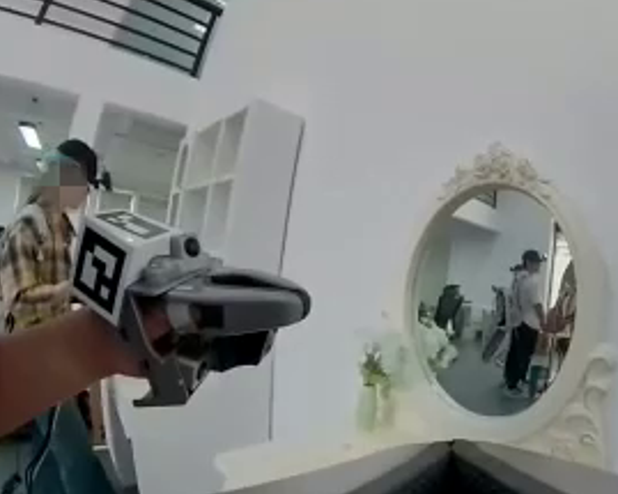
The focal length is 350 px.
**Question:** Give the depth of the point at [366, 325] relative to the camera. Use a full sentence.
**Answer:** The z-distance from the camera to the point at [366, 325] is 1051 millimeters.

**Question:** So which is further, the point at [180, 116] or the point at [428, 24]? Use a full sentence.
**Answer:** Of the point at [180, 116] and the point at [428, 24], the one farther from the camera is the point at [180, 116].

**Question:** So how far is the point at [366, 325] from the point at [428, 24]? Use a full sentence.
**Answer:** The Euclidean distance from the point at [366, 325] to the point at [428, 24] measures 1019 millimeters.

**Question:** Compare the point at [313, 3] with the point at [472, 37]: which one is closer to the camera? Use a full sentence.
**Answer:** In the depth comparison of the point at [313, 3] and the point at [472, 37], the closer one is the point at [472, 37].

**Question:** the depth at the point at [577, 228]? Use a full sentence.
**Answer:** Measured from the camera, the point at [577, 228] is 542 millimeters away.

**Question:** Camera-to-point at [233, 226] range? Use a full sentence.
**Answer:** The point at [233, 226] is at a depth of 1426 millimeters.

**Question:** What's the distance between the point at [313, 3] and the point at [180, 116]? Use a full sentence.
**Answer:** The direct distance between the point at [313, 3] and the point at [180, 116] works out to 2046 millimeters.

